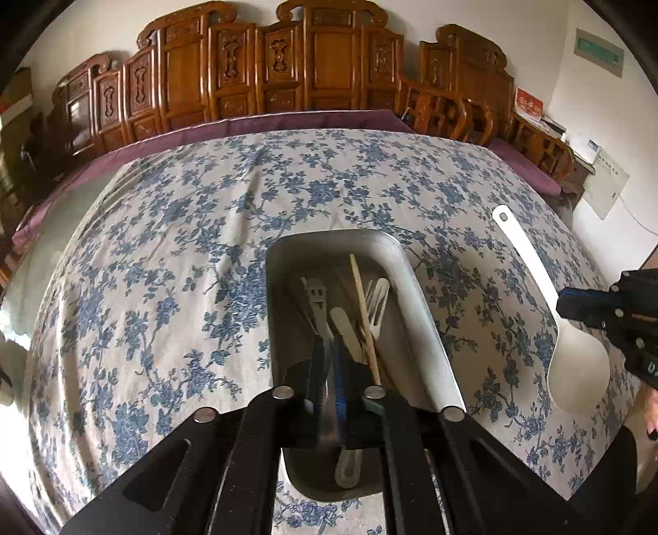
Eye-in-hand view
The floral tablecloth @ (173,255) appears at a camera distance of 27.3 cm.
In this photo, of the grey tray @ (420,313) and the surface at (338,147), the one closer to the camera is the grey tray @ (420,313).
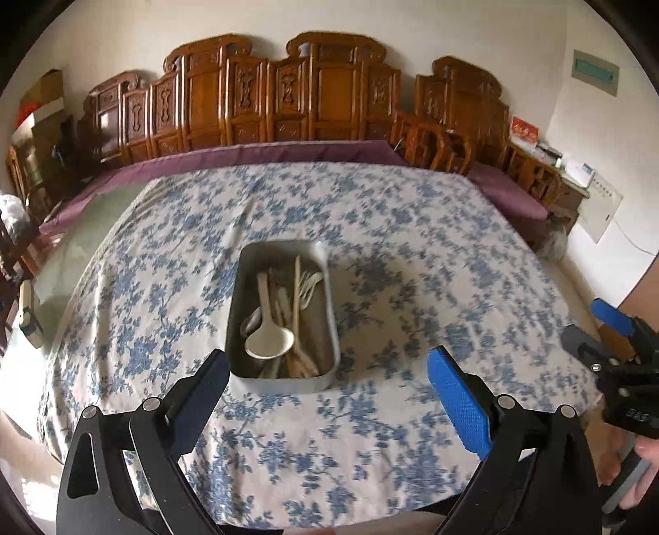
The bench @ (463,150) appears at a camera distance of 83.4 cm.
In this photo, of the carved wooden sofa @ (288,91) and the cream spoon @ (270,340), the one closer to the camera is the cream spoon.
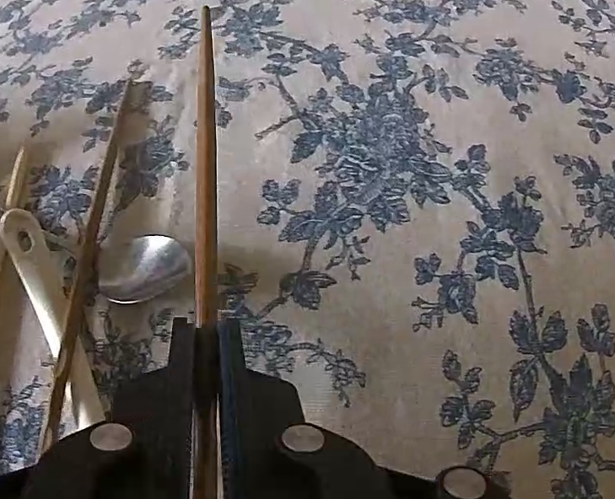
The surface at (121,468) appears at a camera distance of 7.3 cm.
In this photo, of the surface at (75,411) and the surface at (326,67), the one closer to the camera is the surface at (75,411).
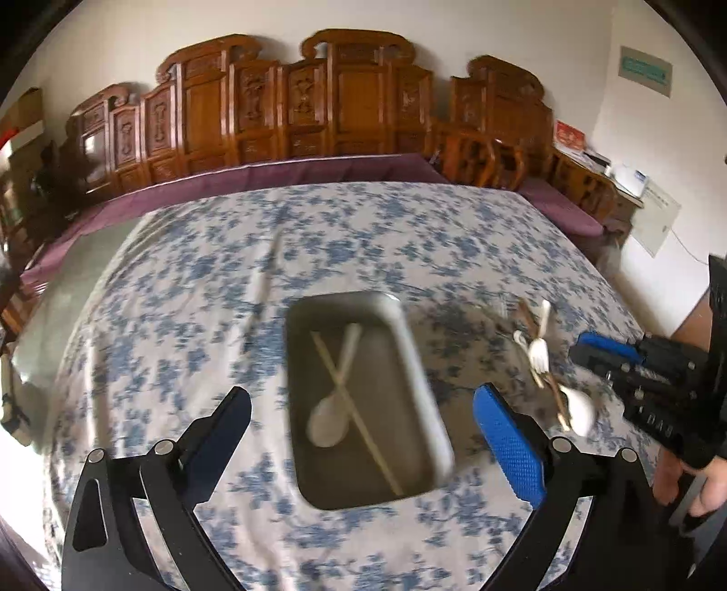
The tabletop @ (318,237) appears at a camera distance of 46.5 cm.
In this photo, of the white spoon @ (334,409) and the surface at (169,448), the one closer to the camera is the surface at (169,448).
